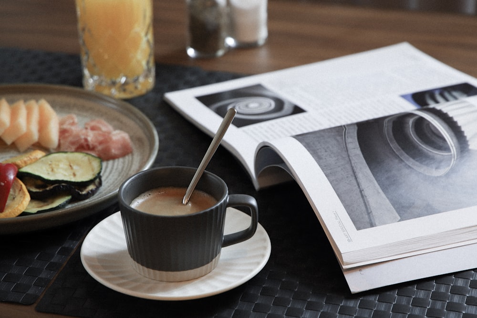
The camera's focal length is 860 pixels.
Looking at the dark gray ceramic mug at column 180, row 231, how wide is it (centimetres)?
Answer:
8.5 centimetres
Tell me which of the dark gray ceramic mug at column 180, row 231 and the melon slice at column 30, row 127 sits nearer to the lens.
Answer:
The dark gray ceramic mug
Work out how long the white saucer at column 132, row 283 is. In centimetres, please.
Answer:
14.2 centimetres
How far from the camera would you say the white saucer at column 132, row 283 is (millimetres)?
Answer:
646 millimetres
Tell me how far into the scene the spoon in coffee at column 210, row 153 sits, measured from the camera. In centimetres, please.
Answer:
67.5 centimetres
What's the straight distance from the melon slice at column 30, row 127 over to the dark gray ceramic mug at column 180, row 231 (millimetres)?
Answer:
283 millimetres
